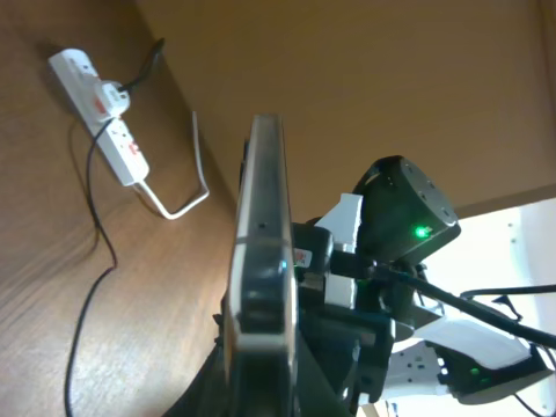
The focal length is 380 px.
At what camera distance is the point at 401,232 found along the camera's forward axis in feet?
0.82

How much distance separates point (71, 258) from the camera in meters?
0.44

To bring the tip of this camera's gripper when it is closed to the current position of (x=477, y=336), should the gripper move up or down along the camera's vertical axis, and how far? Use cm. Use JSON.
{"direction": "down", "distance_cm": 9.6}

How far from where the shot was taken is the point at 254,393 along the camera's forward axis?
2.59 inches

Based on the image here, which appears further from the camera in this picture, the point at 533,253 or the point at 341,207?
the point at 533,253

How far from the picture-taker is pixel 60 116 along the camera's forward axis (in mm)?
498

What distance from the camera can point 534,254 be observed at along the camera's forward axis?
2559 mm

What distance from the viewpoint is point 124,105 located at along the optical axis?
1.787 feet

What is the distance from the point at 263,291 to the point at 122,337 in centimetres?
47.5

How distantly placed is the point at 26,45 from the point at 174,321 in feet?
1.44

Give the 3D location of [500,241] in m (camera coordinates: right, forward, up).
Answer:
(1.522, 2.589, -0.226)

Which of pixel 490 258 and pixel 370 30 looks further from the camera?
pixel 490 258

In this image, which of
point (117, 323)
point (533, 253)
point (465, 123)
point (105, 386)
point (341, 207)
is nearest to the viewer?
point (341, 207)

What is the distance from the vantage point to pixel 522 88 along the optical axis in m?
0.80

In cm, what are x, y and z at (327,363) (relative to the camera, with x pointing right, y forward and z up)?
(2.5, 19.5, -8.0)

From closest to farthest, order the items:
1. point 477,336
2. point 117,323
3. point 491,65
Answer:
point 477,336, point 117,323, point 491,65

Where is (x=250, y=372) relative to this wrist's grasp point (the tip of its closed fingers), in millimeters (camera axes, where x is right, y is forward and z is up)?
(-2, -31, 6)

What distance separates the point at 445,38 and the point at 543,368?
2.135 feet

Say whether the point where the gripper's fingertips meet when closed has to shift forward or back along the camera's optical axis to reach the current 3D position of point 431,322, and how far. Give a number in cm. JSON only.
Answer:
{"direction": "forward", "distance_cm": 23.9}

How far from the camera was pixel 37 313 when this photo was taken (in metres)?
0.37

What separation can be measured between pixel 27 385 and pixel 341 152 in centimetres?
76.0

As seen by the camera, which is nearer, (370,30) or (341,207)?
(341,207)

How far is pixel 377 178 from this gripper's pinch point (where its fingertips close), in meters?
0.19

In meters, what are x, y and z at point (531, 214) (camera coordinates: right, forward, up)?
(1.656, 2.482, -0.042)

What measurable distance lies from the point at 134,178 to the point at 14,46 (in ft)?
0.73

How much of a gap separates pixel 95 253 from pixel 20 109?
7.63 inches

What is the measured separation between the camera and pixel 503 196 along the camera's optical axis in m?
0.90
